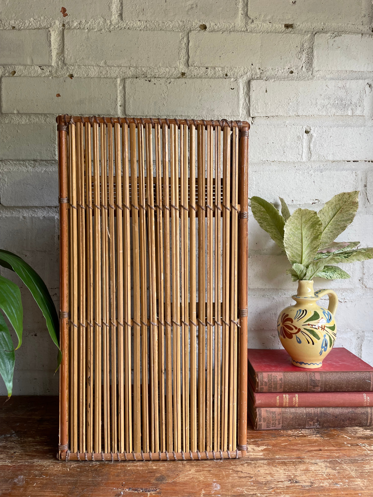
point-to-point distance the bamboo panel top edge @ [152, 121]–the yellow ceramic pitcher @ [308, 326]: 420 millimetres.
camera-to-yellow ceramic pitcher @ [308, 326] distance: 804 millimetres.
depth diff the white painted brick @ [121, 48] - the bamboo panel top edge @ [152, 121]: 175 millimetres.
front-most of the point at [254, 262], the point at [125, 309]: The point at [125, 309].
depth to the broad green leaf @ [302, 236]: 814 millimetres.
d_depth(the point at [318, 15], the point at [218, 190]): 175 millimetres.
